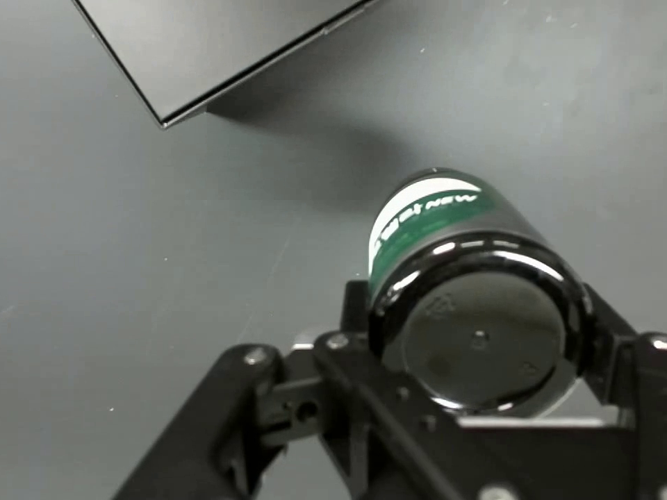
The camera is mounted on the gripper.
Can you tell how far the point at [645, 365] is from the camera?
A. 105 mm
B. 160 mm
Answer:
A.
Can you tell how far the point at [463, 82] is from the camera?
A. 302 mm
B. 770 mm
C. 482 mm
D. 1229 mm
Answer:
A.
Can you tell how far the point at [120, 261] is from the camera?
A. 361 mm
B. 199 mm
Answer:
A.
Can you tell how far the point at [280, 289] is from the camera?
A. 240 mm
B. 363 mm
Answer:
B.
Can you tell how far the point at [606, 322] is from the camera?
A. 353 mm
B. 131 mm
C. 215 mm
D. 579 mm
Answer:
B.
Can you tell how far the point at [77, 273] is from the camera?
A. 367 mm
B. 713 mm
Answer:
A.
